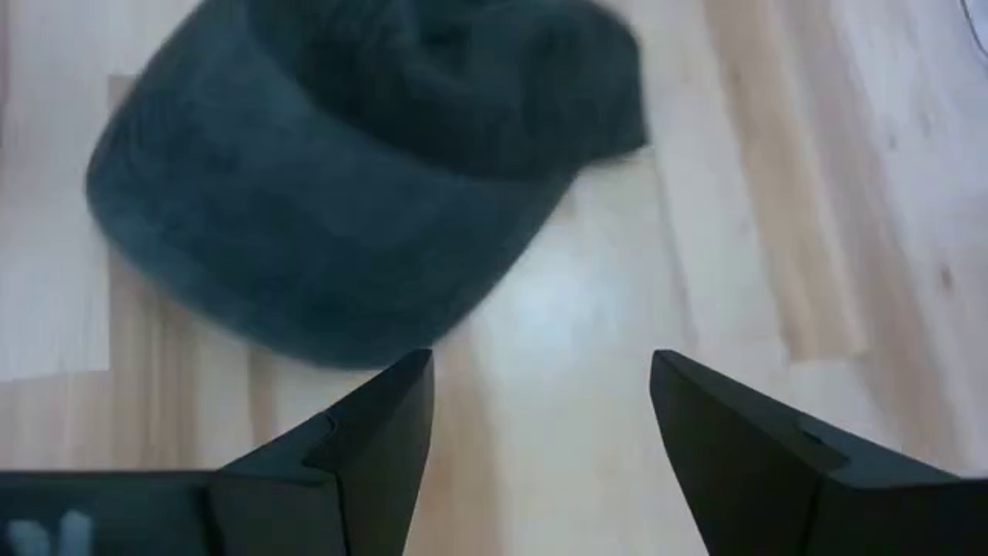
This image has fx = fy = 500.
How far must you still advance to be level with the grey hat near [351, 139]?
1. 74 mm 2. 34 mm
1. 74 mm
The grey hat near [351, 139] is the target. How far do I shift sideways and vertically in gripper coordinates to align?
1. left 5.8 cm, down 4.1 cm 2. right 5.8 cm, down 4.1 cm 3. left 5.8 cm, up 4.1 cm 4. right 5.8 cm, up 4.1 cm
3. left 5.8 cm, up 4.1 cm
